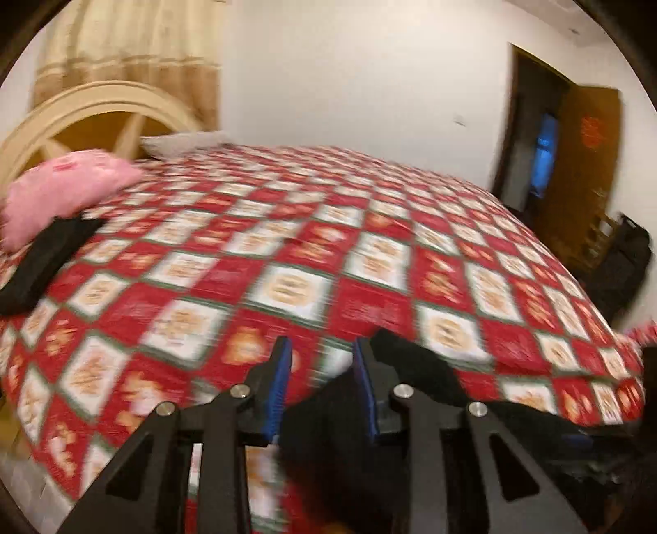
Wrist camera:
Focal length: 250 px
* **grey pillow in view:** yes
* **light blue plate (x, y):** light blue plate not visible
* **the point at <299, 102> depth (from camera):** 1.7 meters
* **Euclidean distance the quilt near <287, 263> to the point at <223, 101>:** 2.1 meters
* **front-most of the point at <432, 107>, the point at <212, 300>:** the point at <212, 300>
